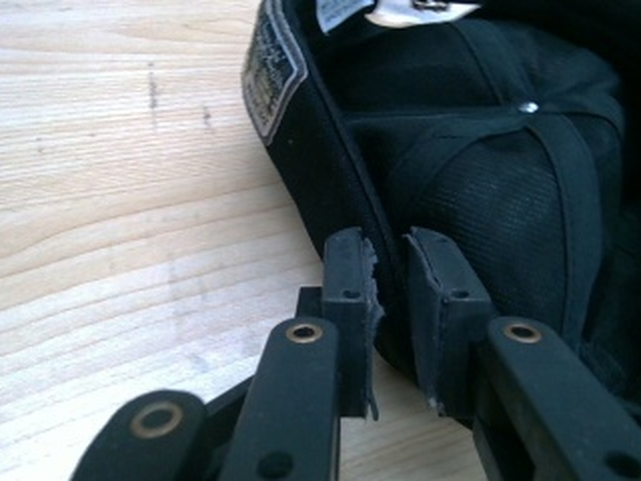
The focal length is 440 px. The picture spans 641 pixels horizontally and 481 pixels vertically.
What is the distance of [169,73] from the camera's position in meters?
0.192

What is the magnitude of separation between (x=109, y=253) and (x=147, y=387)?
0.156 feet

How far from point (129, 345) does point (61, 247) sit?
4.3cm

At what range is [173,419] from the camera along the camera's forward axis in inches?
2.27

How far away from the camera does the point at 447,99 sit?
151 mm

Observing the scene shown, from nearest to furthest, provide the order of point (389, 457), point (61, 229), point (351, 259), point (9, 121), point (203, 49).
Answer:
point (351, 259)
point (389, 457)
point (61, 229)
point (9, 121)
point (203, 49)

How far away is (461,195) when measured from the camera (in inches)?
4.27

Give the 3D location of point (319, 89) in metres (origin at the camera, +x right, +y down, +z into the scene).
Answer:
(0.000, -0.035, 0.101)

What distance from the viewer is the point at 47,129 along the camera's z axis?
6.71 inches

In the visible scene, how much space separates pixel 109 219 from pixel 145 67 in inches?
3.13

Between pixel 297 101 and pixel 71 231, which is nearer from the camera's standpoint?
pixel 297 101

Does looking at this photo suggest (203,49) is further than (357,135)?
Yes

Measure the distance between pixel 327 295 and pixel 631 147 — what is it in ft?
0.499

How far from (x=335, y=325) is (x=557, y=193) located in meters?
0.070

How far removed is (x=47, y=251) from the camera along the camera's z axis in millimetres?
145

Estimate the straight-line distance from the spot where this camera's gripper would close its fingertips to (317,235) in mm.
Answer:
32

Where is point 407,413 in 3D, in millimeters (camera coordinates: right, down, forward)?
(26, 51, 127)

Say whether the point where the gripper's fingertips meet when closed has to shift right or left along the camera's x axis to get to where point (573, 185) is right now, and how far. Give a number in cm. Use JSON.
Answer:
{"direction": "right", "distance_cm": 5.0}

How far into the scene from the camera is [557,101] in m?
0.142

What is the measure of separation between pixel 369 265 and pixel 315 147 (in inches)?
1.41

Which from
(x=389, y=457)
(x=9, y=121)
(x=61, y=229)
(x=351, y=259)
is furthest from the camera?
(x=9, y=121)

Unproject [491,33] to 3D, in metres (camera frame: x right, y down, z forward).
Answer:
(0.065, -0.078, 0.160)

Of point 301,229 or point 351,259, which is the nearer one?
point 351,259

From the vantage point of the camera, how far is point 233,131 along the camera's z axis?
0.178m

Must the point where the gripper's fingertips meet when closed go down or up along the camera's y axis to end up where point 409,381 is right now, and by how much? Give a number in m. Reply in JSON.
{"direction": "down", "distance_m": 0.036}

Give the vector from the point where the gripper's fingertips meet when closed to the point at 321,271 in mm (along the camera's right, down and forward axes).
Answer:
(-15, 4, 36)

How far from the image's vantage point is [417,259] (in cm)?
9.3
